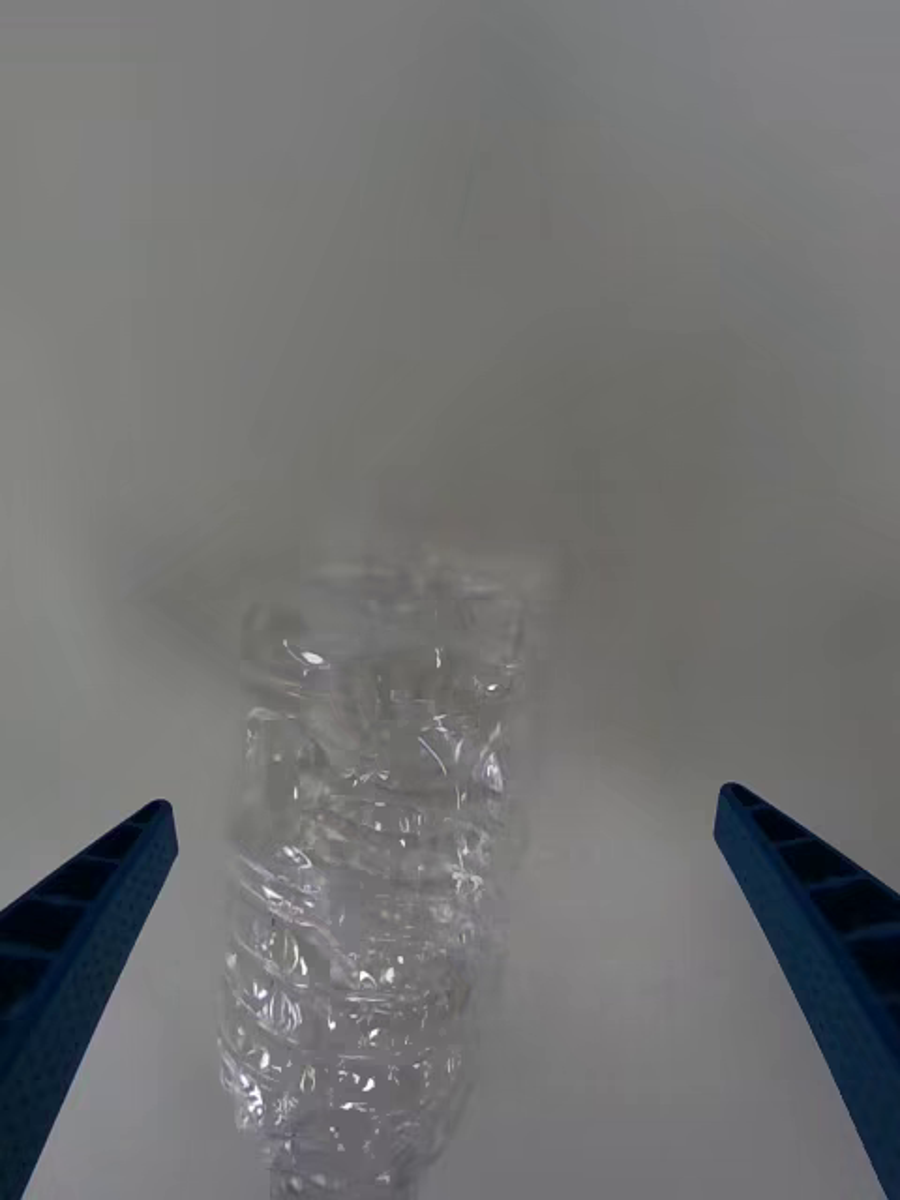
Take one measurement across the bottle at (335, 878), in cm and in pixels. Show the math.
Physical size: about 7.2 cm
Endpoints: (231, 872), (500, 888)
Size in the image = sqrt((500 - 231)^2 + (888 - 872)^2) = 269 px
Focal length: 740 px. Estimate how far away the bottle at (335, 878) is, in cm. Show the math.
Depth = focal length * physical size / size in the image = 740 * 7.2 / 269 = 19.8 cm
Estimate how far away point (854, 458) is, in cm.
15.9
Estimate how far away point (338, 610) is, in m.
0.18
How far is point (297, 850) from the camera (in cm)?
19.3
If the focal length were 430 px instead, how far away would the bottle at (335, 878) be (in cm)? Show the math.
Depth = focal length * physical size / size in the image = 430 * 7.2 / 269 = 11.5 cm
